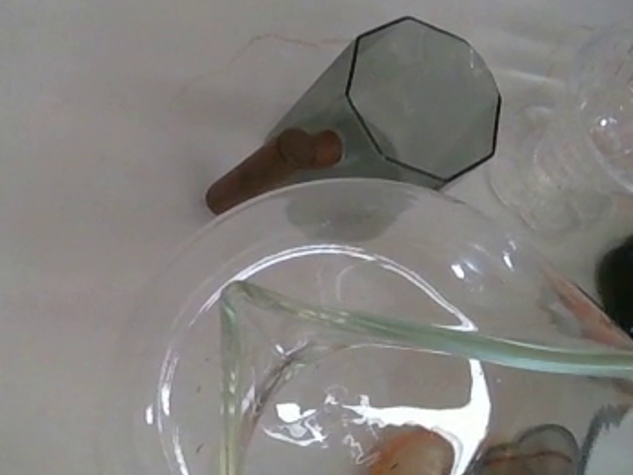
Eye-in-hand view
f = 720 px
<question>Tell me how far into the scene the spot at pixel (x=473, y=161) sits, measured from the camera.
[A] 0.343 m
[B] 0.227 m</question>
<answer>[A] 0.343 m</answer>
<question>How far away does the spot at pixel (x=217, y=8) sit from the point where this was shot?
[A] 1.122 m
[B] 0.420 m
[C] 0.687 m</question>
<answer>[B] 0.420 m</answer>
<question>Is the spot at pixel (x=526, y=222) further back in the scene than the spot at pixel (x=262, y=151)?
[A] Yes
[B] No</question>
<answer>[A] Yes</answer>
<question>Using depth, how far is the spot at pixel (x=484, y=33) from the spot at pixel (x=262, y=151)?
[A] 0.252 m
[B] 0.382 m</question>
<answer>[A] 0.252 m</answer>
